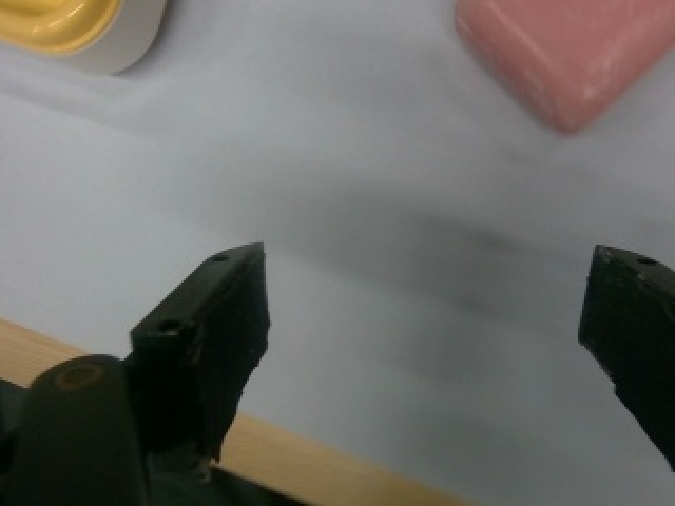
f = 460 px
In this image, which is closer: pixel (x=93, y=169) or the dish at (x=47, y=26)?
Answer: The dish at (x=47, y=26)
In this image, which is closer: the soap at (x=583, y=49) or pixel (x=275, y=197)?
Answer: The soap at (x=583, y=49)
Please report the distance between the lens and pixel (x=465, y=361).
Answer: 15.0 centimeters
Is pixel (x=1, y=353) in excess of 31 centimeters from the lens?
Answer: Nope
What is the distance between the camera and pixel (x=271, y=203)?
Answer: 16.4 centimeters
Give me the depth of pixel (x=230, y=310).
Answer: 8.2 centimeters
